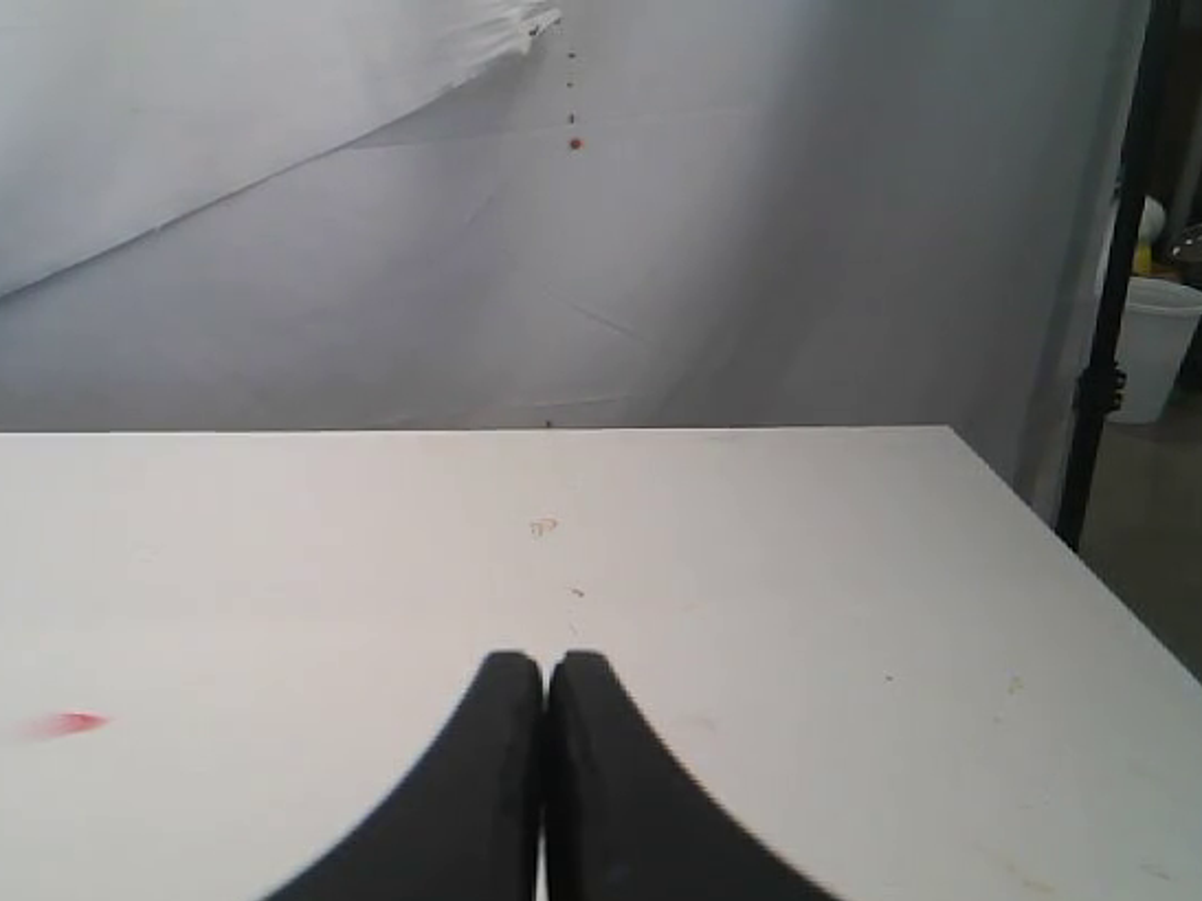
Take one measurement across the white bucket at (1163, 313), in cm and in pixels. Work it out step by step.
True size ≈ 36.4 cm
Edges: (1145, 424), (1173, 284)
Size in pixels = √((1173 - 1145)² + (424 - 284)²) = 143 px
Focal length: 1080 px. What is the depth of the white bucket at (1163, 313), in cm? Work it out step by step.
Distance from the camera = focal length × true size / size in pixels = 1080 × 36.4 / 143 = 274.9 cm
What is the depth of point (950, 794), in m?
0.411
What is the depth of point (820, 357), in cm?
101.6
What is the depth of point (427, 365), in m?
0.996
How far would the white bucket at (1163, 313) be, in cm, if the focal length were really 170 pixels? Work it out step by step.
Distance from the camera = focal length × true size / size in pixels = 170 × 36.4 / 143 = 43.3 cm
